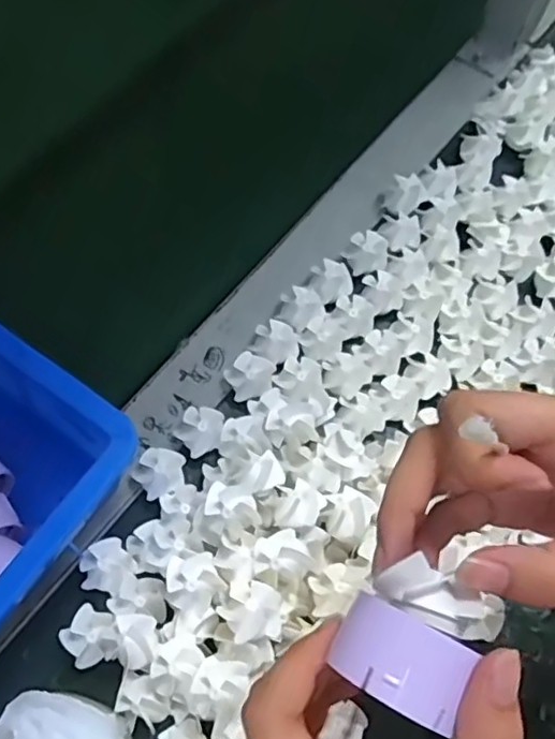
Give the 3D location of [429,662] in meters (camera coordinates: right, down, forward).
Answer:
(0.045, 0.088, 0.190)

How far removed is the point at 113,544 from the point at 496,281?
0.330 m

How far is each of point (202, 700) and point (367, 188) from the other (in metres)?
0.407

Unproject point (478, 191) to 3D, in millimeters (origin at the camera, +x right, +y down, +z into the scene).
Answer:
(154, -137, 529)

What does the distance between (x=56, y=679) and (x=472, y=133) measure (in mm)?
512

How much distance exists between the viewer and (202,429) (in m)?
0.415

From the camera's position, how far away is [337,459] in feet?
1.280

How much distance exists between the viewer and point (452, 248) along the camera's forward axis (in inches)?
19.54

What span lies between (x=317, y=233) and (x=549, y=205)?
0.180m

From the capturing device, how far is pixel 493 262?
495mm

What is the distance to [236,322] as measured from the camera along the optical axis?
471 millimetres

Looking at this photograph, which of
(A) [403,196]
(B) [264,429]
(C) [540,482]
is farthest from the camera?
(A) [403,196]

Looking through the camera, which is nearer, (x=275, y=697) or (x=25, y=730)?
(x=275, y=697)

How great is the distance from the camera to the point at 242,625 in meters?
0.329

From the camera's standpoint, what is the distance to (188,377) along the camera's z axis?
1.481 ft

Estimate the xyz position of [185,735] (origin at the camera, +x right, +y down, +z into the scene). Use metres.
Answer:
(-0.050, 0.199, 0.331)

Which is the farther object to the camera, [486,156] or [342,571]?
[486,156]

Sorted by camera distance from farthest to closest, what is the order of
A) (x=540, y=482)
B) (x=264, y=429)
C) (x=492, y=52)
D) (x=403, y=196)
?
(x=492, y=52)
(x=403, y=196)
(x=264, y=429)
(x=540, y=482)

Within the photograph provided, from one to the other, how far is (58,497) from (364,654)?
269 mm

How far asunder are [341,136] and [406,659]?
0.813m

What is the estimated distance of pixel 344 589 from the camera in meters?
0.354

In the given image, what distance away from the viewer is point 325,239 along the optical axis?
20.08 inches

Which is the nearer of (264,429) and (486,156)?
(264,429)
